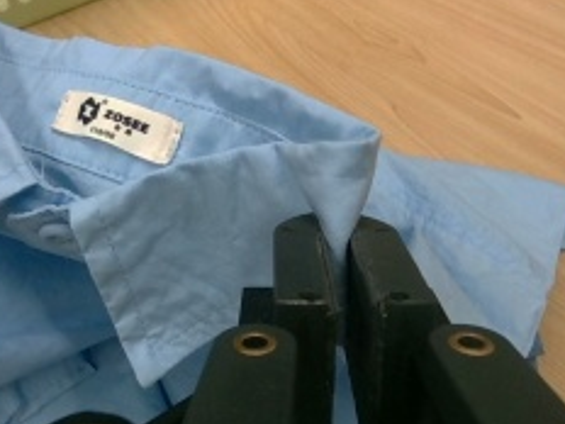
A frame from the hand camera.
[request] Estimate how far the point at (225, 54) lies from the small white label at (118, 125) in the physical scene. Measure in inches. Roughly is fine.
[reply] 9
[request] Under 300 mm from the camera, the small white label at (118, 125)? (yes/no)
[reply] Yes.
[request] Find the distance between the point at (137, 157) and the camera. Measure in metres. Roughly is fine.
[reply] 0.14
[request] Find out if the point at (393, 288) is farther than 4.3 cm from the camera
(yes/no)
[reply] Yes.
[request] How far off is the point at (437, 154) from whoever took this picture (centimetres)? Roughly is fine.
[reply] 29
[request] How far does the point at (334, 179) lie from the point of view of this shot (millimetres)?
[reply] 113
